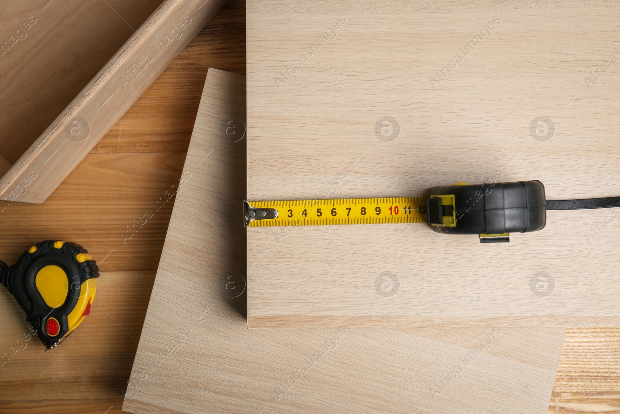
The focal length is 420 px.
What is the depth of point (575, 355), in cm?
33.8
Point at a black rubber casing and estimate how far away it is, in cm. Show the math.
Pixel: (496, 208)
Endpoints: (429, 212), (545, 207)
Apparent size = sqrt((545 - 429)**2 + (212 - 207)**2) = 116 px
Actual size ~ 7.1 cm
Distance = focal length * actual size / apparent size = 420 * 7.1 / 116 = 25.7 cm
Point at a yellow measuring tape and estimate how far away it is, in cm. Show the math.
Pixel: (335, 212)
Endpoints: (245, 214), (426, 208)
Apparent size = sqrt((426 - 245)**2 + (214 - 208)**2) = 181 px
Actual size ~ 12.4 cm
Distance = focal length * actual size / apparent size = 420 * 12.4 / 181 = 28.8 cm
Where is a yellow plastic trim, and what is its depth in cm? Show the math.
Pixel: (82, 304)
Endpoints: (66, 336), (93, 279)
Apparent size = sqrt((93 - 66)**2 + (336 - 279)**2) = 63 px
Actual size ~ 4.7 cm
Distance = focal length * actual size / apparent size = 420 * 4.7 / 63 = 31.3 cm
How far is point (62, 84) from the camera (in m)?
0.322
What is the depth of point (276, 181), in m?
0.288
